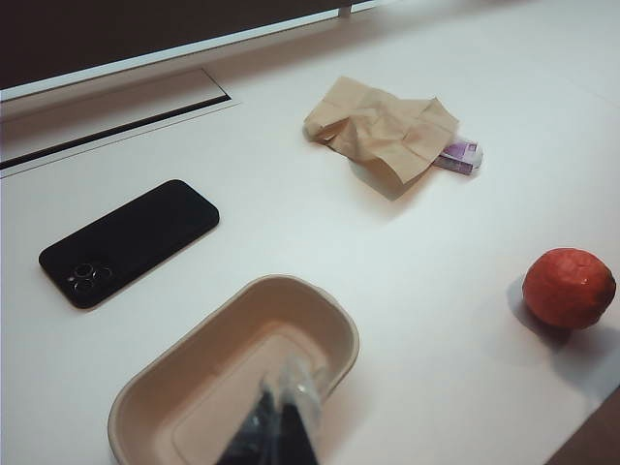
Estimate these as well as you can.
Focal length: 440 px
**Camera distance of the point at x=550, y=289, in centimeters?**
Close to 38.9 centimeters.

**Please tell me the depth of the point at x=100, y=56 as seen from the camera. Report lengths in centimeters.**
The point at x=100, y=56 sits about 60.7 centimeters away.

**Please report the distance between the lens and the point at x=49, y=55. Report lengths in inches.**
It's roughly 22.3 inches from the lens.

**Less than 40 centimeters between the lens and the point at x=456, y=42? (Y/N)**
N

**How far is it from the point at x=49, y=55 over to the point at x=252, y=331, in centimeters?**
My estimate is 46.2 centimeters.

